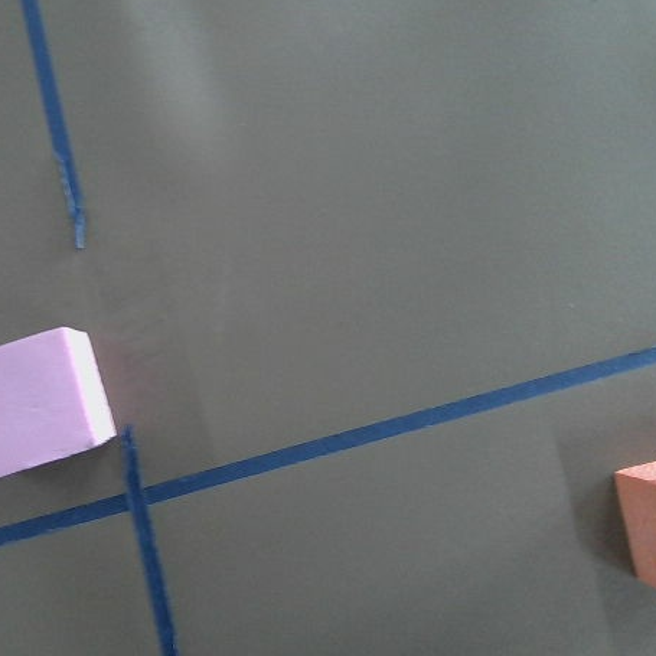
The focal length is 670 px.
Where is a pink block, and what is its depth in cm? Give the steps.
Pixel: (26, 404)
Opposite edges: (6, 345), (42, 463)
Size in pixels = √((42 - 6)² + (463 - 345)²) = 123 px
True size ≈ 5.9 cm
Distance from the camera = focal length · true size / size in pixels = 670 · 5.9 / 123 = 32.1 cm
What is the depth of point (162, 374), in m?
0.381
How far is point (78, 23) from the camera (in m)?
0.400
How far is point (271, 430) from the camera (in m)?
0.381
